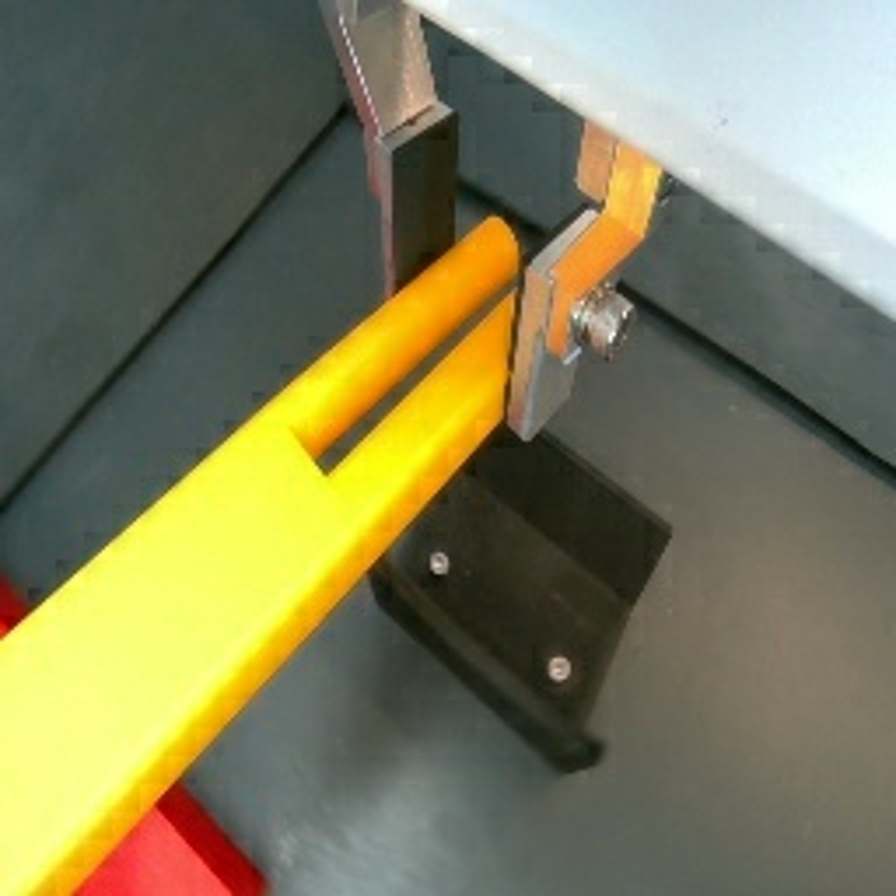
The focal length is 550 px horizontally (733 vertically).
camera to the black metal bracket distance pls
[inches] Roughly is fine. Close to 12 inches.
